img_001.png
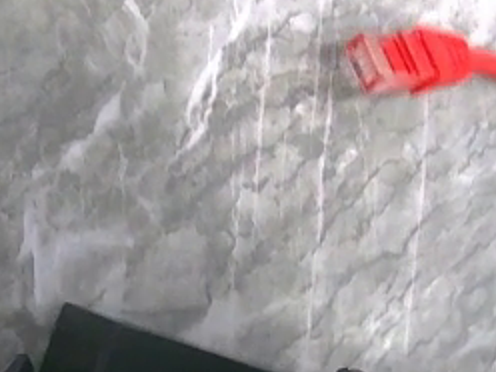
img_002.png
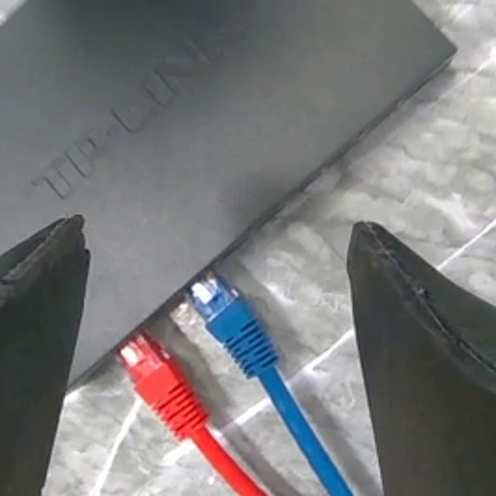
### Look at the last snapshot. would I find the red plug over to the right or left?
left

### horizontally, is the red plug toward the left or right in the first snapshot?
right

